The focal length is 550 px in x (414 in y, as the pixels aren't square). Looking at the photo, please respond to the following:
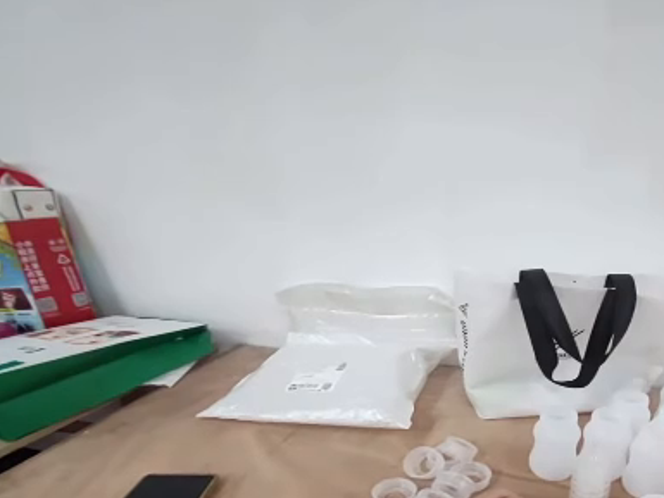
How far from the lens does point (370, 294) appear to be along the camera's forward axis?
2.761ft

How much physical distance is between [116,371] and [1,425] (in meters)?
0.151

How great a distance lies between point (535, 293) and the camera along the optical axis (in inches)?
21.46

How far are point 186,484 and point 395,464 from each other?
22.1 centimetres

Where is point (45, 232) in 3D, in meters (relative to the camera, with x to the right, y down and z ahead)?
(-0.424, -0.019, 1.026)

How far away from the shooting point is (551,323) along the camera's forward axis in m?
0.527

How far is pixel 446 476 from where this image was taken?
509mm

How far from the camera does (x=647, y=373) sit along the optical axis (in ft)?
2.049

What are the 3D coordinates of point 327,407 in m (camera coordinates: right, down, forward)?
(-0.009, 0.257, 0.669)

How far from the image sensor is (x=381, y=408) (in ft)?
2.098

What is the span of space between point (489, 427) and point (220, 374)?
0.432 metres

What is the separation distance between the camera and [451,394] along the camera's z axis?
73.6 centimetres

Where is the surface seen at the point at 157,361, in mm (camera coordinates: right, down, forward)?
(-255, 229, 901)

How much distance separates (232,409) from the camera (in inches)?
28.69

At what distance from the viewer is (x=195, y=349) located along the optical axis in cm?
96.8
